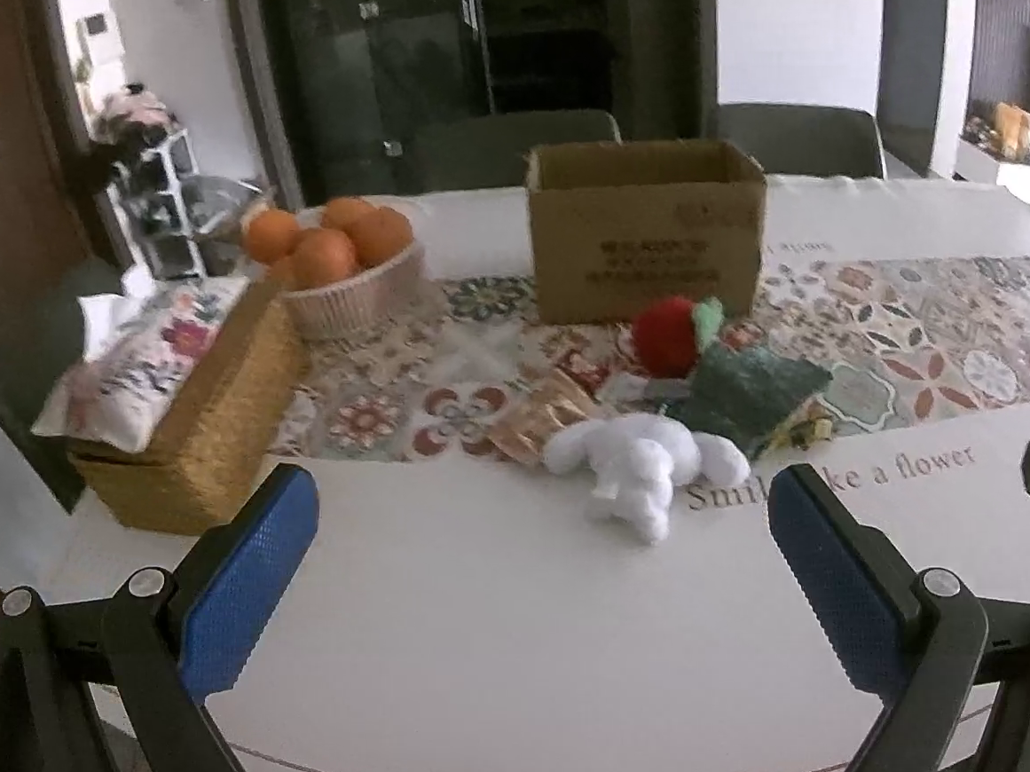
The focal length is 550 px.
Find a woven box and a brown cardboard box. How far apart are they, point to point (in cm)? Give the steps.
Woven box: at (192, 480), depth ~ 34.1 cm
Brown cardboard box: at (630, 224), depth ~ 51.1 cm
Difference in the image plane ~ 41.1 cm
Depth difference = 51.1 - 34.1 = 17.0 cm
Straight-line distance = sqrt(difference in the image plane**2 + depth difference**2) = sqrt(41.1**2 + 17.0**2) = 44.5 cm
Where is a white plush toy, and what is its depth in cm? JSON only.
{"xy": [640, 456], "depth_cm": 34.9}
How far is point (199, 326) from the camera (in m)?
0.419
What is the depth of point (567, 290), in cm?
56.1
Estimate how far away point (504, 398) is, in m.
0.496
